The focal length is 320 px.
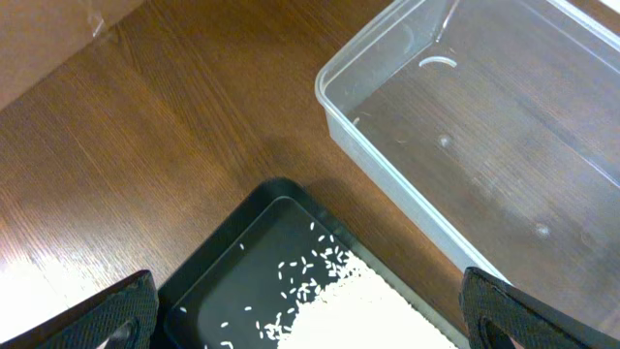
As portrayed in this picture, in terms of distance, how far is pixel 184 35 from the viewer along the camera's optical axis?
14.15 inches

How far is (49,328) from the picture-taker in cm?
6.1

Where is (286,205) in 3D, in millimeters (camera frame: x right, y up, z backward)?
(-24, -29, -303)

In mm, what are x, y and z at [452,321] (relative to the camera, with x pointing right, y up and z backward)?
(124, -129, -274)

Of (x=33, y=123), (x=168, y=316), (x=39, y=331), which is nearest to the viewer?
(x=39, y=331)

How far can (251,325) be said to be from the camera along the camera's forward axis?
0.913ft

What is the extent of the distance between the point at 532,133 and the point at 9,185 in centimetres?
53.6

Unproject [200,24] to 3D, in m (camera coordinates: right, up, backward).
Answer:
(-0.129, 0.174, -0.362)

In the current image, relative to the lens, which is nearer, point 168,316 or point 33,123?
point 168,316

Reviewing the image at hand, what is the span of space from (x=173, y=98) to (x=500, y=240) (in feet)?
1.172

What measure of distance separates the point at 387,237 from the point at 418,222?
0.106ft

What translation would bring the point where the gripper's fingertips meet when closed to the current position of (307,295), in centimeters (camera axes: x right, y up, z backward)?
(-0.2, -7.4, -18.7)

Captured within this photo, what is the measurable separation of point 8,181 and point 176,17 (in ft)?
0.827

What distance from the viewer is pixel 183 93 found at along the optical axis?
0.341 m

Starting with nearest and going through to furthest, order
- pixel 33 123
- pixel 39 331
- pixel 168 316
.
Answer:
1. pixel 39 331
2. pixel 168 316
3. pixel 33 123

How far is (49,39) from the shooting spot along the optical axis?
32.8cm

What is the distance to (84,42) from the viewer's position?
0.355 meters

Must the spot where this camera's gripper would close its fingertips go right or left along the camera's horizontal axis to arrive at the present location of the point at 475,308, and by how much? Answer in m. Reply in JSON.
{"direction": "right", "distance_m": 0.047}

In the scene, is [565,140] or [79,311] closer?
[79,311]

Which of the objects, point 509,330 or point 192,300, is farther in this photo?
point 192,300

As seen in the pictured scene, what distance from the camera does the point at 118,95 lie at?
13.56 inches

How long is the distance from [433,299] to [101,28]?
454 millimetres

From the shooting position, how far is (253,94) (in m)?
0.337

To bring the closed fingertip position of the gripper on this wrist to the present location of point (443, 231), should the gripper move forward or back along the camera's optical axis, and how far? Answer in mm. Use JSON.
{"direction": "forward", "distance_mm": 119}

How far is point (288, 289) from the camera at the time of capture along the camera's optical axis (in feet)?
0.933

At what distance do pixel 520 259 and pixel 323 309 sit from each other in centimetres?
18.4

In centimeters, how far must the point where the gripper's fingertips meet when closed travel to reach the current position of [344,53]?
18.7
